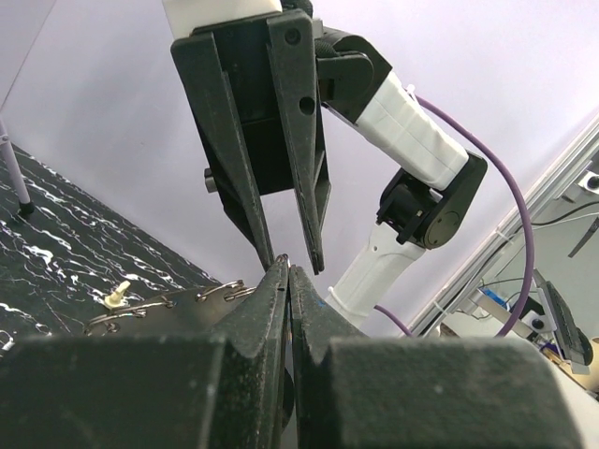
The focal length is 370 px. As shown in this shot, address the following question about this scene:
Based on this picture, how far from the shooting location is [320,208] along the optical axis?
0.21 meters

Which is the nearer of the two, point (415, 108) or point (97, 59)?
point (415, 108)

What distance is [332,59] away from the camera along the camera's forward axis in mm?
273

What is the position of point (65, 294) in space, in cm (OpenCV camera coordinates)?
(-31.3, 9.2, 50.0)

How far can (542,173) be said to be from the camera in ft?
2.53

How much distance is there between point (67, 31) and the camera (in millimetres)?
744

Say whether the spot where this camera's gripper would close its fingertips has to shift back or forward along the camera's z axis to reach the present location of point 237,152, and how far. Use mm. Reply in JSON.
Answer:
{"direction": "forward", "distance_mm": 34}

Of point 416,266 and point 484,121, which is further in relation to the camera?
point 416,266

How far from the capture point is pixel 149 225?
828 millimetres

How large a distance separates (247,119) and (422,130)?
0.24 metres

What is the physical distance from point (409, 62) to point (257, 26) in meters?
0.64

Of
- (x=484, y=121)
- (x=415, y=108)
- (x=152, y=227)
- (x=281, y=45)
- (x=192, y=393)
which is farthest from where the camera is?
(x=152, y=227)

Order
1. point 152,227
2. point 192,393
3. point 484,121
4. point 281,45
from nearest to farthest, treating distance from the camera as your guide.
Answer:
point 192,393
point 281,45
point 484,121
point 152,227

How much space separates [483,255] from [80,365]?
2.936 ft

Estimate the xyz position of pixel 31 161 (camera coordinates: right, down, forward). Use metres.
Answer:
(-0.537, -0.136, 0.745)

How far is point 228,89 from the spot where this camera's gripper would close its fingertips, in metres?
0.10

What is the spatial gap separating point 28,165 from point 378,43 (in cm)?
73.9

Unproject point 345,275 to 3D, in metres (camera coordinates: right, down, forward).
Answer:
(0.076, 0.068, 0.525)

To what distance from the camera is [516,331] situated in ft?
2.91

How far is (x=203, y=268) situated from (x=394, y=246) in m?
0.51

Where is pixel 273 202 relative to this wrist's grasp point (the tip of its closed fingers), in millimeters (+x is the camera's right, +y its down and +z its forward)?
(-40, -73, 661)

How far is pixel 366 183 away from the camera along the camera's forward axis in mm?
796

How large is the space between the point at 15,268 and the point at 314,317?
0.54m

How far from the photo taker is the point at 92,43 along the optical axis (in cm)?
74.5

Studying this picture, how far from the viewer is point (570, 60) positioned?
715 mm

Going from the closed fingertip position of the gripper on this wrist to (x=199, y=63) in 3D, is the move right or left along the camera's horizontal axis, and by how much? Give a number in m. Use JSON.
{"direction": "left", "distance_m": 0.043}

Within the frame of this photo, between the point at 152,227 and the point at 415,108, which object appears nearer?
the point at 415,108
